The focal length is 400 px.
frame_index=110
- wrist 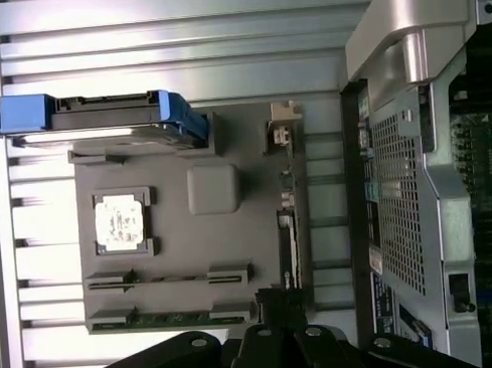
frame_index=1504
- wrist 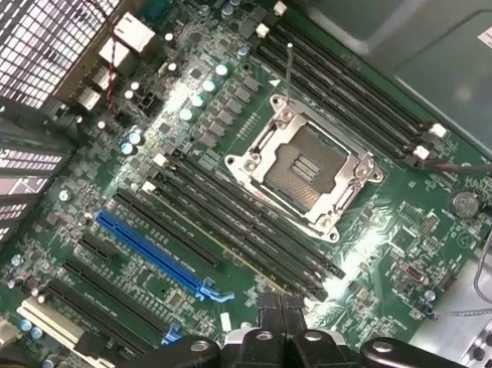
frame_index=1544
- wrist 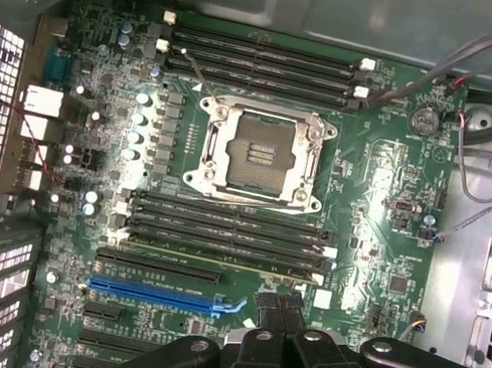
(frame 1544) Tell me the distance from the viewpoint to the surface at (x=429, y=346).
311 mm

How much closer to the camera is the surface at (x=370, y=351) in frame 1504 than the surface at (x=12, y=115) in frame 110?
125 mm

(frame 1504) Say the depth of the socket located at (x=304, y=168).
292 mm

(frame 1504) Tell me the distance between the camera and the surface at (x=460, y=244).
297 mm

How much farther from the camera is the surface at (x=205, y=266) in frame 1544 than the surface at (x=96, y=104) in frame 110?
67 mm

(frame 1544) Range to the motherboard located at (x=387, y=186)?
293 mm

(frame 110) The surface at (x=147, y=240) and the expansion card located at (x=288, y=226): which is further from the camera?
the surface at (x=147, y=240)

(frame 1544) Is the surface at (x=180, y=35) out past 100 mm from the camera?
yes

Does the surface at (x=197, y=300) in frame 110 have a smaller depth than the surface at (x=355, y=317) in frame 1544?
no

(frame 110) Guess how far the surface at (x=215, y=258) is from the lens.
367 mm

